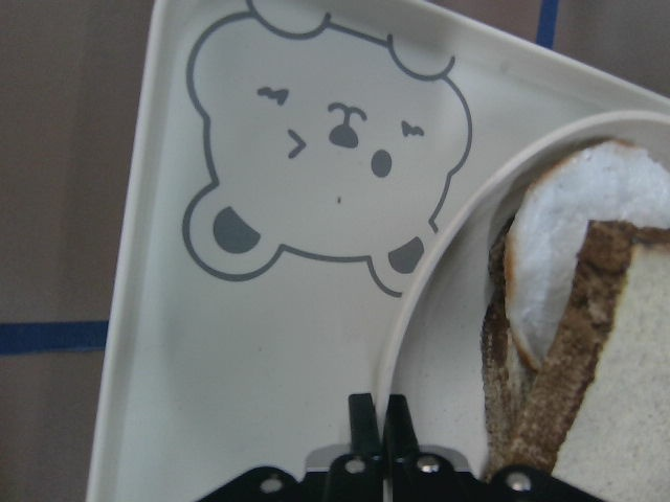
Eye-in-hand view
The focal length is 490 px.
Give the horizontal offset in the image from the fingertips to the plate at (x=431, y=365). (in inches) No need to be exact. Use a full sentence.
The lateral move that lines the hand up with the plate at (x=431, y=365) is 1 inch to the right.
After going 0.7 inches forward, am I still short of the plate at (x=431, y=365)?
Yep
